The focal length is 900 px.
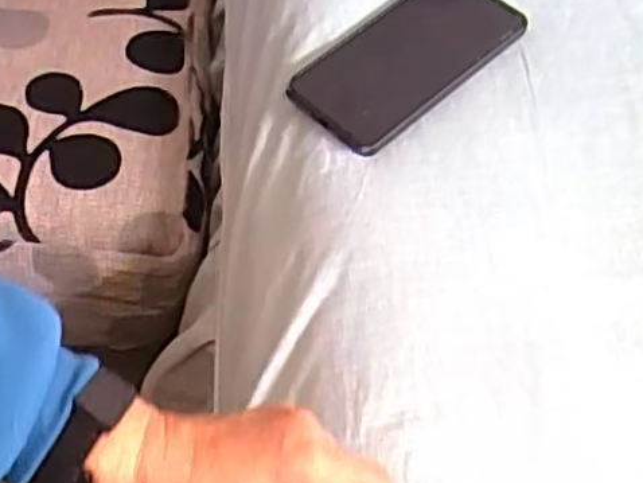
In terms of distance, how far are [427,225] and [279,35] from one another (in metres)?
0.19

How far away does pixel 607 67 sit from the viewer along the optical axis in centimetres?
62.2

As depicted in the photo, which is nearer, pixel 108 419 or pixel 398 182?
pixel 108 419

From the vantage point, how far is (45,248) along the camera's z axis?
0.63m

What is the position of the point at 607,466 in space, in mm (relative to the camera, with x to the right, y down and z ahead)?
(149, 117, 478)

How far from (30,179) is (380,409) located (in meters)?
0.31

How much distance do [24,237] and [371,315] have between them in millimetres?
266

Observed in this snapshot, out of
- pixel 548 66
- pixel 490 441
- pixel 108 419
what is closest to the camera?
pixel 108 419

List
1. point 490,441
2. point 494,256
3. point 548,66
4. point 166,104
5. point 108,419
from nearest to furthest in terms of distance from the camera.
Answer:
point 108,419
point 490,441
point 494,256
point 548,66
point 166,104

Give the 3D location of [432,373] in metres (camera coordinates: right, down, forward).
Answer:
(0.060, 0.071, 0.493)

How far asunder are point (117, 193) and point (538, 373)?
315 millimetres

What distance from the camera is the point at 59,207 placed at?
0.62 m

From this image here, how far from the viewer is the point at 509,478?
18.50 inches

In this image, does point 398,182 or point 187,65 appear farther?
point 187,65

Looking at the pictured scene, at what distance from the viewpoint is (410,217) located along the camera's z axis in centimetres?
54.3

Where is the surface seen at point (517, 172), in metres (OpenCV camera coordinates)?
(0.122, -0.043, 0.570)

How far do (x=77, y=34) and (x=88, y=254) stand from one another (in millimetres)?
192

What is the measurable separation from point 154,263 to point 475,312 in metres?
0.24

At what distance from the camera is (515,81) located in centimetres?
61.1

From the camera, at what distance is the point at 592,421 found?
19.24 inches

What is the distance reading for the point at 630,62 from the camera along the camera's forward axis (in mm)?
628

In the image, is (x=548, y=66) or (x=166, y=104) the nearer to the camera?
(x=548, y=66)

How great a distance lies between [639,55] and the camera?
2.074 ft
